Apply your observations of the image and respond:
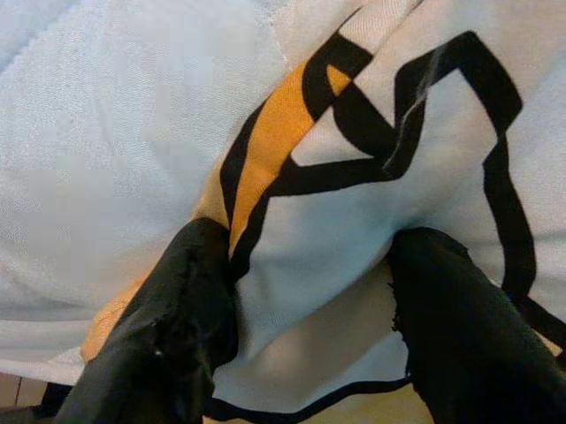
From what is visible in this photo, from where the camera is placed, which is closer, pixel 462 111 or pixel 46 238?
pixel 462 111

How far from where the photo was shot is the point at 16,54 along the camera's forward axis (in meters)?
0.08

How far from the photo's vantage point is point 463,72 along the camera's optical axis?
64mm

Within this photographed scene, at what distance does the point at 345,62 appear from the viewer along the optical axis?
71 mm

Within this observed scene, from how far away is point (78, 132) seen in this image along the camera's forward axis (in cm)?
8.7

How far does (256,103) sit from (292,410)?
87 millimetres

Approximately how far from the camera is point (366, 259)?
0.08 metres

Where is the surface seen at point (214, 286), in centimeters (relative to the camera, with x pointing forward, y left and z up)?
(7.0, 1.3, -1.5)

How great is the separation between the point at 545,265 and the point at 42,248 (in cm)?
13.4

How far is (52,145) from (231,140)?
4.4 cm

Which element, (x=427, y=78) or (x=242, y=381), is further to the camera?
(x=242, y=381)

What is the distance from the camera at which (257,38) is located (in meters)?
0.08

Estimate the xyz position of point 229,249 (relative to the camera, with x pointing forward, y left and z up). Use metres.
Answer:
(0.083, 0.013, -0.009)

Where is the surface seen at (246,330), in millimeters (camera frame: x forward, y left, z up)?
(87, 9, -29)

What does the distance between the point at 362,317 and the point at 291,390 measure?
31 mm

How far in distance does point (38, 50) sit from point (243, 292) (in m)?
0.07

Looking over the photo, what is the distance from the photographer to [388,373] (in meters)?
0.11

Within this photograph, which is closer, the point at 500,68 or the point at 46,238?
the point at 500,68

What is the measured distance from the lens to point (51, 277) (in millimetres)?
110

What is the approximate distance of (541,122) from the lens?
0.07 meters

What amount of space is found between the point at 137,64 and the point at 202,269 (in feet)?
0.16
